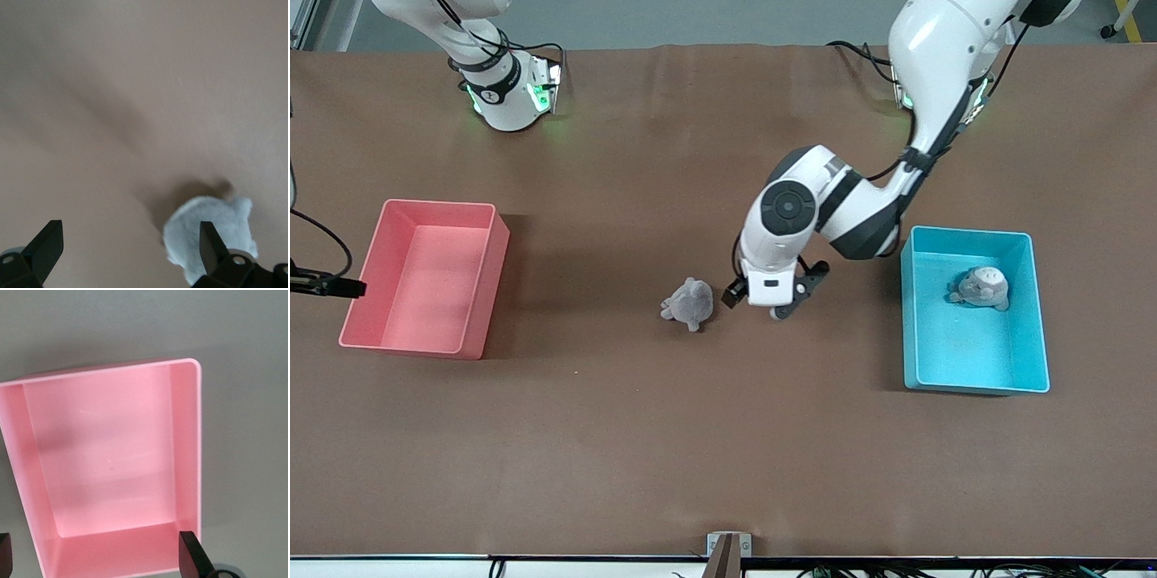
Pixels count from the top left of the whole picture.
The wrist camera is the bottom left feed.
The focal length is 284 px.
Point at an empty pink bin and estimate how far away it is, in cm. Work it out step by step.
Location: (106, 462)
Edges: (94, 370), (126, 577)
Size in the image = sqrt((126 - 94)^2 + (577 - 370)^2) = 209 px
Actual size: about 32.0 cm
Distance from the camera = focal length * actual size / size in the image = 284 * 32.0 / 209 = 43.5 cm
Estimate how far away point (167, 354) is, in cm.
41.0
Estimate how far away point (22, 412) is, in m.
0.404
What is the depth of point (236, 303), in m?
0.390
